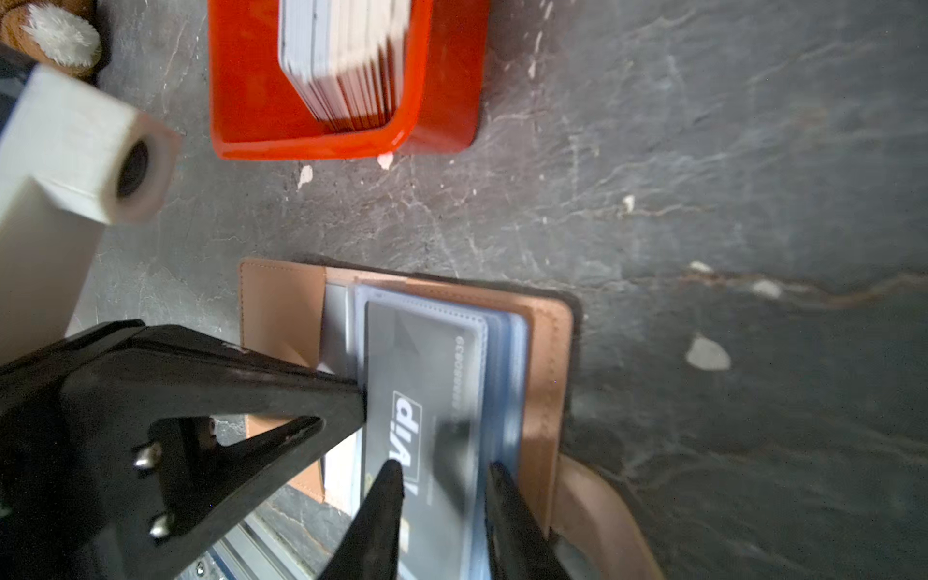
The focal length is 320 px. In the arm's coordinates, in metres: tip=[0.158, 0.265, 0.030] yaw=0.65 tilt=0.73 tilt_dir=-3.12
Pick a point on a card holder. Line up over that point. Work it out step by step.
Card holder: at (550, 376)
Spot straight below the gripper: (456, 462)
Error right in the picture ≈ 0.026 m
Error up in the picture ≈ 0.028 m
Picture right, in the arm's axes = (cos(yaw), sin(yaw)) = (cos(0.65), sin(0.65)) = (0.796, 0.605)
Picture up, in the arm's axes = (-sin(yaw), cos(yaw)) = (-0.605, 0.796)
Move = error right · picture right + error up · picture up = 0.026 · (0.796, 0.605) + 0.028 · (-0.605, 0.796) = (0.004, 0.038) m
Goal = tip + move = (0.158, 0.265) + (0.004, 0.038) = (0.162, 0.303) m
Distance to move = √(0.004² + 0.038²) = 0.038 m
Lined up before the move (within 0.02 m)? 0.038 ≥ 0.02, so no
